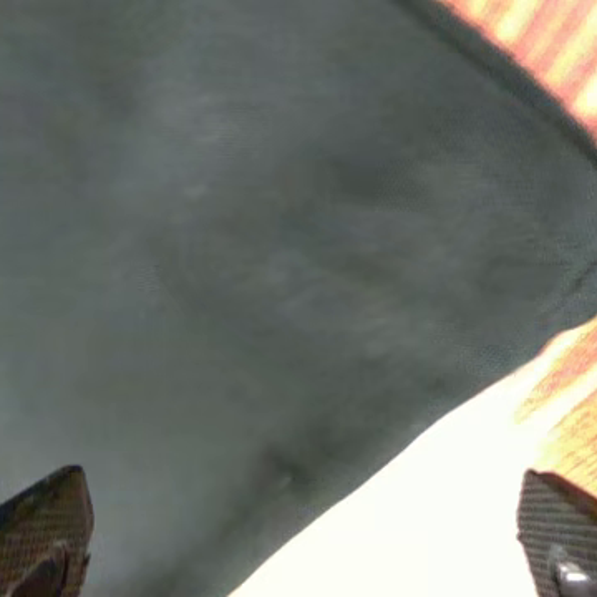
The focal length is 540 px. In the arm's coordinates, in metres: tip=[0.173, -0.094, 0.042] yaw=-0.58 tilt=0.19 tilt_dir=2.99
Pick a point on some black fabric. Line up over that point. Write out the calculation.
Black fabric: pixel (198, 229)
Going straight down, the gripper lands at: (354, 325)
Gap right in the picture ≈ -0.042 m
Gap up in the picture ≈ 0.024 m
Picture right, in the arm's axes = (cos(yaw), sin(yaw)) = (cos(-0.58), sin(-0.58)) = (0.836, -0.548)
Picture up, in the arm's axes = (-sin(yaw), cos(yaw)) = (0.548, 0.836)
Move = gap right × picture right + gap up × picture up = -0.042 × (0.836, -0.548) + 0.024 × (0.548, 0.836) = (-0.022, 0.043) m
Target = tip + move = (0.173, -0.094) + (-0.022, 0.043) = (0.151, -0.051) m
Length of the move = √((-0.022)² + 0.043²) = 0.048 m
Lined up before the move (within 0.02 m)? 0.048 ≥ 0.02, so no
